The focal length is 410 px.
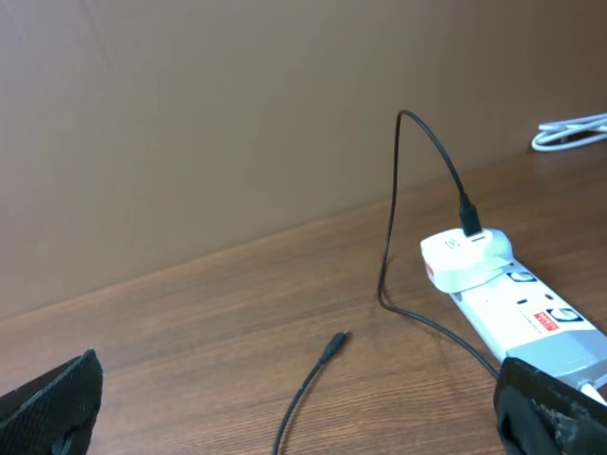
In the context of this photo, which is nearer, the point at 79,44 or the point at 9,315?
the point at 79,44

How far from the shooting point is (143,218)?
62.6 cm

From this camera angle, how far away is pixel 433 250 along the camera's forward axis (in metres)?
0.367

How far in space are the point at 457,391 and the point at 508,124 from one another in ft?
1.401

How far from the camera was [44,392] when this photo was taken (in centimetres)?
7.4

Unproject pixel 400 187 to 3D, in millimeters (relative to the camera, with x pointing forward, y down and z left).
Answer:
(615, -60, -144)

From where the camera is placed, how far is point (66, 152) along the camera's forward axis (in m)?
0.580

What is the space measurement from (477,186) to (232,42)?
1.231ft

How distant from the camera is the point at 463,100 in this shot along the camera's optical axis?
1.844 ft

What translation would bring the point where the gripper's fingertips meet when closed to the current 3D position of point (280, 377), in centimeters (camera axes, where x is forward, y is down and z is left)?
(26.8, 9.8, 1.9)

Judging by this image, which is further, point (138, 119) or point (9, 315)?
point (9, 315)

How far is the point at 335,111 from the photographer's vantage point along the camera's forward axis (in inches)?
22.21

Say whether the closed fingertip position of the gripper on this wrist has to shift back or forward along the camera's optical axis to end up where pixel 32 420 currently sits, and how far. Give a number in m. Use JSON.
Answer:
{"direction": "back", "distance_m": 0.024}

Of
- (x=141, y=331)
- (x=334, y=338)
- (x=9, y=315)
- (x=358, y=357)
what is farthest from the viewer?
(x=9, y=315)

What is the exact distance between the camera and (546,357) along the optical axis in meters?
0.268

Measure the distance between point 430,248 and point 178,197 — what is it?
0.391m

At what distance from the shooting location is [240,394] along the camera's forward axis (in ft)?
1.182

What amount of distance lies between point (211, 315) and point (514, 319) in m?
0.329

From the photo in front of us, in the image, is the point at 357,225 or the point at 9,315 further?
the point at 9,315

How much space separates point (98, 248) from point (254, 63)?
37.9cm

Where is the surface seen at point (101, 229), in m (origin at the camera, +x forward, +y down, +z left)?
(0.633, 0.003, 0.314)

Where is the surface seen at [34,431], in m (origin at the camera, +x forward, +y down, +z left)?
(0.071, 0.036, 0.048)

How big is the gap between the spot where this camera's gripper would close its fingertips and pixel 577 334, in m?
0.260

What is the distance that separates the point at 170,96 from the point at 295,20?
0.633ft

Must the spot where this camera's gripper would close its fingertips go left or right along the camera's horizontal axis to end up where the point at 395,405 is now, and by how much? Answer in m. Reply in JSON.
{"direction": "right", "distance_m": 0.068}

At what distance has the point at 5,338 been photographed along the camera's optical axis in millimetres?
635

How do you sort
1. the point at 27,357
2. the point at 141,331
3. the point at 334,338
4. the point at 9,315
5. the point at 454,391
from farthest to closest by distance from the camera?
the point at 9,315 > the point at 27,357 > the point at 141,331 > the point at 334,338 > the point at 454,391
